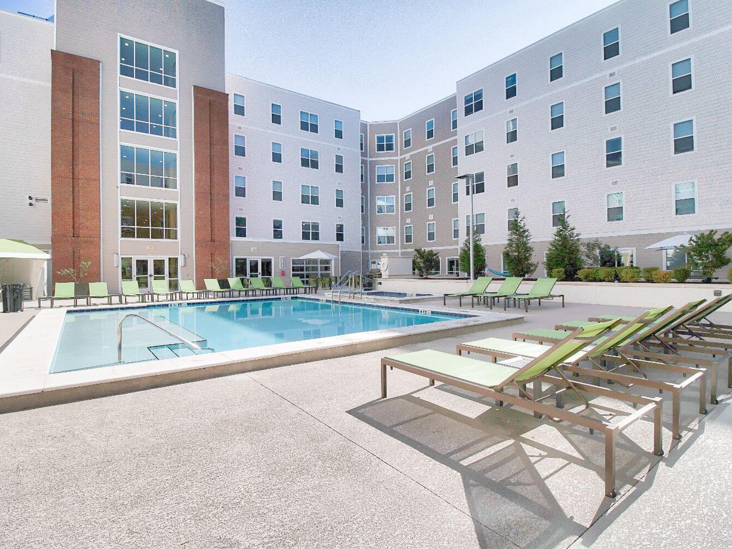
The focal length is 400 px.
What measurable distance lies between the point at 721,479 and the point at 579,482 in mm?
921

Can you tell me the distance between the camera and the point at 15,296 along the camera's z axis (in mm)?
12707

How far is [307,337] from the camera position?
31.8ft

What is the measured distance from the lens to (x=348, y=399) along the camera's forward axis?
13.9 ft

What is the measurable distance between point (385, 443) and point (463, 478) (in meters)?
0.72

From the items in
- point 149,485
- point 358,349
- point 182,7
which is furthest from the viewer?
point 182,7

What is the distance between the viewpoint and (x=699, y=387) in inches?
151

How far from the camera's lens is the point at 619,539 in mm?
1991

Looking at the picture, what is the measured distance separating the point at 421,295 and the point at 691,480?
52.4ft

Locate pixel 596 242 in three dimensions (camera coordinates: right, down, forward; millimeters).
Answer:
(10683, -1497, 18395)

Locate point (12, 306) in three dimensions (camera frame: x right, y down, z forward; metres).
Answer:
(-11.32, 1.03, 12.73)

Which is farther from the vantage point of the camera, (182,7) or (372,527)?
(182,7)

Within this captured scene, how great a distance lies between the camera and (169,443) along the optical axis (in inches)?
126

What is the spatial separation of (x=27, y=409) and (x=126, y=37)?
23.2 metres

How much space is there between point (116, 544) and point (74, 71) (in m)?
24.1

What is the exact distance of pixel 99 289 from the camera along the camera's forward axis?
1661 cm

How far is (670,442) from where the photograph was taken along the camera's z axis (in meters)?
3.07

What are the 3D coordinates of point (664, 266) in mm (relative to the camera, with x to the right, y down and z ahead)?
(12456, -338, 16550)

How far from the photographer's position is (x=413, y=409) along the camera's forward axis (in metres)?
3.92

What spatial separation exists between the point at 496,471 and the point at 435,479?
44cm

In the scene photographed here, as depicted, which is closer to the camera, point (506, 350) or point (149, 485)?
point (149, 485)

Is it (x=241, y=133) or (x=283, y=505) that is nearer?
(x=283, y=505)

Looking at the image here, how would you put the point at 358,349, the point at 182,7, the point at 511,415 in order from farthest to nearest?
the point at 182,7 > the point at 358,349 > the point at 511,415
